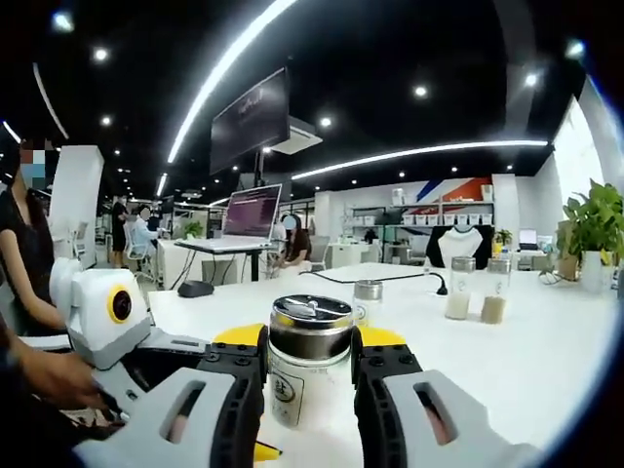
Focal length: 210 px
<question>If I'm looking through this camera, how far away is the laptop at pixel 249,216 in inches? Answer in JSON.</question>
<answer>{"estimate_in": 33.5}</answer>
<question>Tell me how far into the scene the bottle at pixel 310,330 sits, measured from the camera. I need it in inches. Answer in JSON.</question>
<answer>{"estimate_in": 3.4}</answer>
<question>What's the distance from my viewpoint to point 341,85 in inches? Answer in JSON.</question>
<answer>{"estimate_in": 89.2}</answer>
